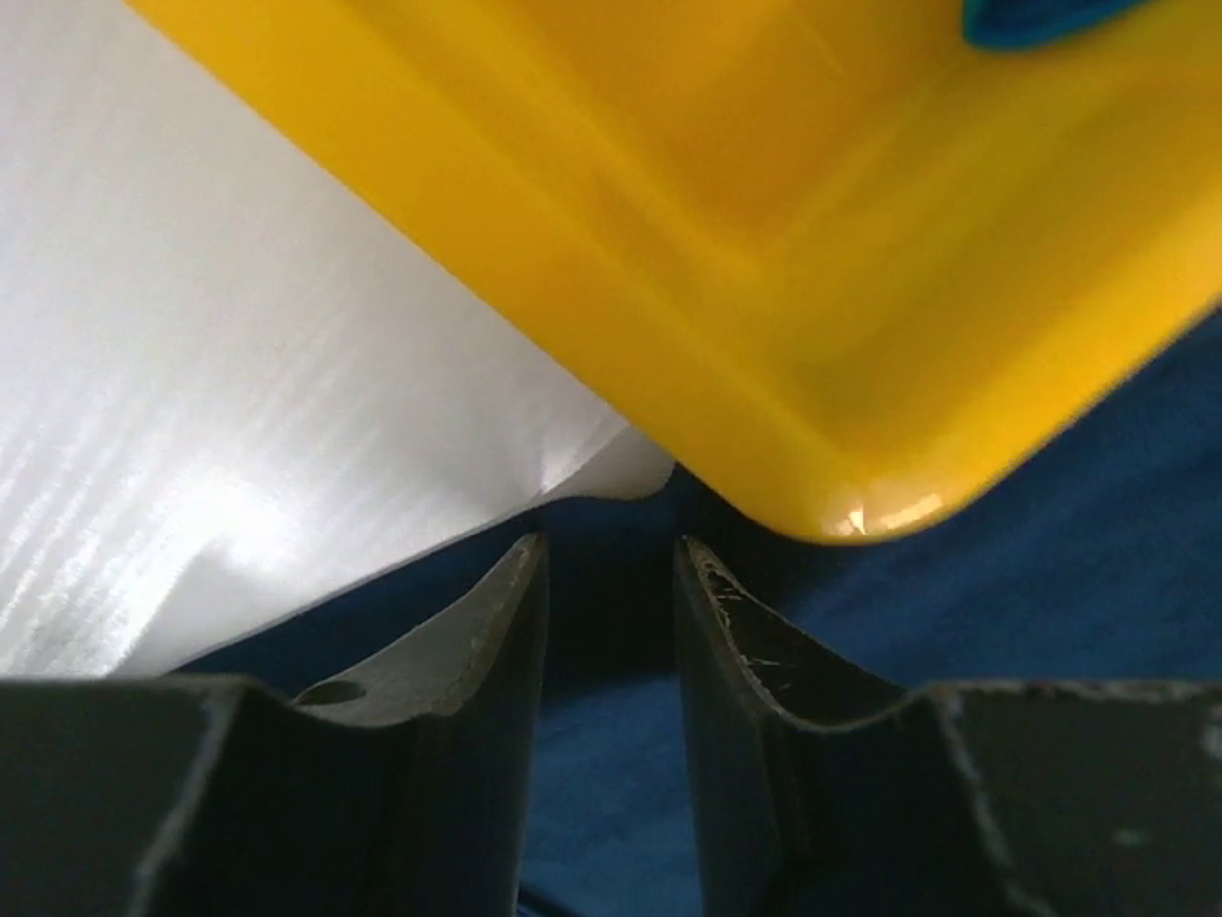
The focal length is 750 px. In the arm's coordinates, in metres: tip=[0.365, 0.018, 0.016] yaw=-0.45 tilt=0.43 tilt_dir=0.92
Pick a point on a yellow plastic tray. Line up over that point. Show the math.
Yellow plastic tray: at (764, 230)
Spot straight below the gripper: (606, 541)
Gap right in the image ≈ 0.025 m
Gap up in the image ≈ 0.062 m
Image right, in the arm's axes = (cos(yaw), sin(yaw)) = (cos(-0.45), sin(-0.45)) = (0.900, -0.435)
Image up, in the arm's axes = (-sin(yaw), cos(yaw)) = (0.435, 0.900)
Move = gap right × image right + gap up × image up = 0.025 × (0.900, -0.435) + 0.062 × (0.435, 0.900) = (0.049, 0.045) m
Target = tip + move = (0.365, 0.018) + (0.049, 0.045) = (0.414, 0.063) m
Distance to move = √(0.049² + 0.045²) = 0.067 m
Already lined up (within 0.02 m)? 0.067 ≥ 0.02, so no
